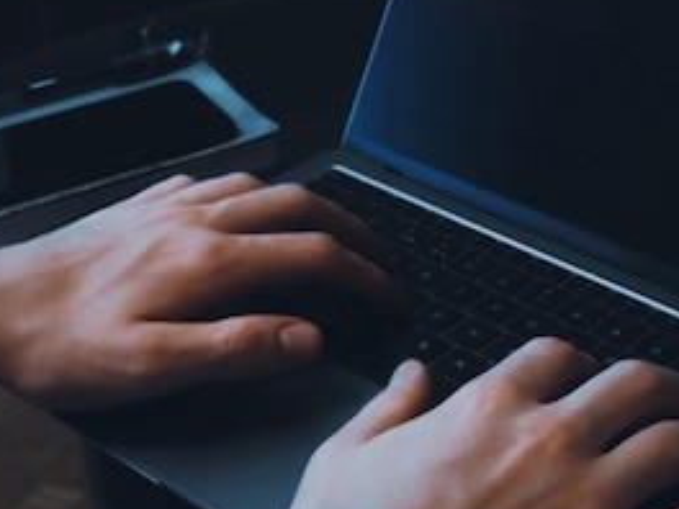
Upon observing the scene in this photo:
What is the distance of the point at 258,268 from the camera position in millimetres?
710

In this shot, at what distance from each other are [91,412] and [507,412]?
0.19 metres

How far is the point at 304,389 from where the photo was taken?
0.70 m

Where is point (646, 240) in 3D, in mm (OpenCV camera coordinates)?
(143, -7, 758)

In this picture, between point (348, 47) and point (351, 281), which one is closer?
point (351, 281)

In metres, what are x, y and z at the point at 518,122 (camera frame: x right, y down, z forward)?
(0.09, -0.07, 0.82)

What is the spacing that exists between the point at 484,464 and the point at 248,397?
139mm

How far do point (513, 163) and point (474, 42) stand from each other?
72mm

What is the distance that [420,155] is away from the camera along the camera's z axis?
85 centimetres

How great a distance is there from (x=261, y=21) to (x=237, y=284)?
47cm

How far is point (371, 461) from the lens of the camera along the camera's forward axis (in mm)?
605

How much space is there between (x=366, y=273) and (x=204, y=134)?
23 cm

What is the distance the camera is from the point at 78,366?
2.27ft

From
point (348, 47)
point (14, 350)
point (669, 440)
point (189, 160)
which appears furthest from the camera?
point (348, 47)

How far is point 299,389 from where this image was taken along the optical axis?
2.29 ft

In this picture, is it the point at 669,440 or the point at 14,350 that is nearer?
the point at 669,440

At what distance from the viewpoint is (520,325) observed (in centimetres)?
73

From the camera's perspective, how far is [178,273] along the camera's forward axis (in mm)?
707

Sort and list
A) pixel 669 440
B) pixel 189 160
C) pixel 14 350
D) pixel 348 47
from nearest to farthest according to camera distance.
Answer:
pixel 669 440, pixel 14 350, pixel 189 160, pixel 348 47

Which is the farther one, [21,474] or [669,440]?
[21,474]

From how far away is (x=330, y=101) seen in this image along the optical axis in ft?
3.22

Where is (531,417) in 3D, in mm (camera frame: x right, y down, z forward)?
(71, 60, 605)

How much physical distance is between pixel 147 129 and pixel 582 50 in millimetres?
261
